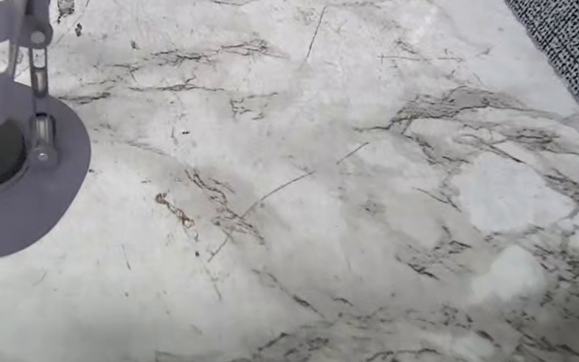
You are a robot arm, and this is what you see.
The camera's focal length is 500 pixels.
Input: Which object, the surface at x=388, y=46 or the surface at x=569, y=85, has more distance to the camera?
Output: the surface at x=569, y=85
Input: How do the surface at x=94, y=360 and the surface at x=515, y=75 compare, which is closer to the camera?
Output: the surface at x=94, y=360
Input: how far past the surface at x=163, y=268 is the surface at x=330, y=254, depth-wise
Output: 30 mm
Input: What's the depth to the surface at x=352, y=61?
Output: 288 mm
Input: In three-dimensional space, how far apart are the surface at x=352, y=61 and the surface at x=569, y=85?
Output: 214 mm
